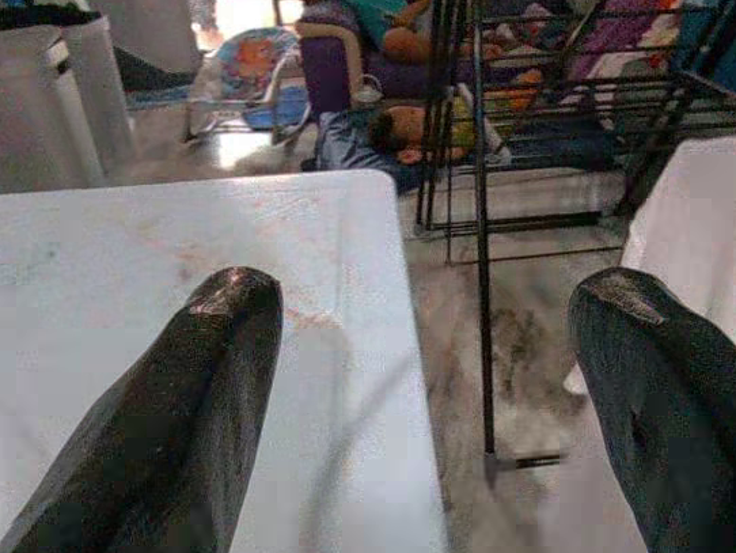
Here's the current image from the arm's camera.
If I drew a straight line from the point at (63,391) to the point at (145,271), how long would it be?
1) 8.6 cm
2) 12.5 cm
1)
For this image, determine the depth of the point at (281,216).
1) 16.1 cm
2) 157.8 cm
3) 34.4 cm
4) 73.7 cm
3)
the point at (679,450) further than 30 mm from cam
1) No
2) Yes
2)
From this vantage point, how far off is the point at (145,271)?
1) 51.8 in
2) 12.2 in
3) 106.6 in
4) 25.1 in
2)
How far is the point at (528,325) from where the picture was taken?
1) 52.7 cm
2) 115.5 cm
2)
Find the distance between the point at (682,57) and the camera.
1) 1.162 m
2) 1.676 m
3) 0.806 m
1)
